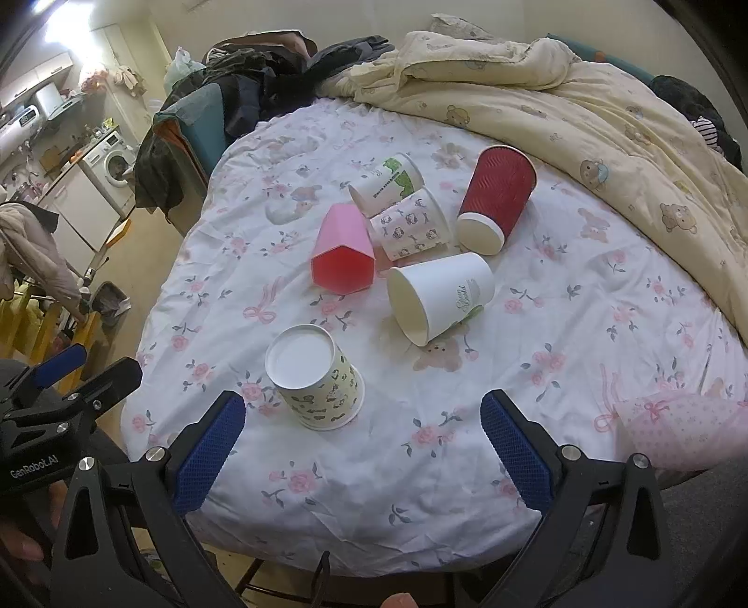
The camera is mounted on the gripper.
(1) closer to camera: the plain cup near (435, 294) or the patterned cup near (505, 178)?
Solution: The plain cup
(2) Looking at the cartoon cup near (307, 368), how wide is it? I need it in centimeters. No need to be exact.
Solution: 5 centimetres
